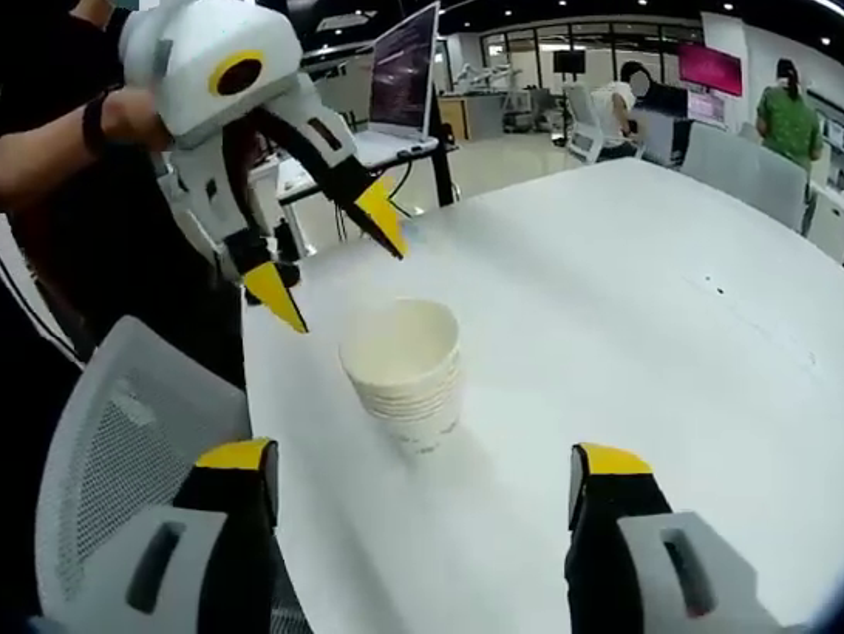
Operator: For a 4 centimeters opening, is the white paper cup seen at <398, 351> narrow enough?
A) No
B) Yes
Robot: A)
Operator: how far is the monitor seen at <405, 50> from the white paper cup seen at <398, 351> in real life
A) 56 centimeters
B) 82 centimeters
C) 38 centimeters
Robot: A)
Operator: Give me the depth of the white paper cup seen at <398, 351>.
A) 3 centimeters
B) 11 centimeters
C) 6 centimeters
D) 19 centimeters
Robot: D)
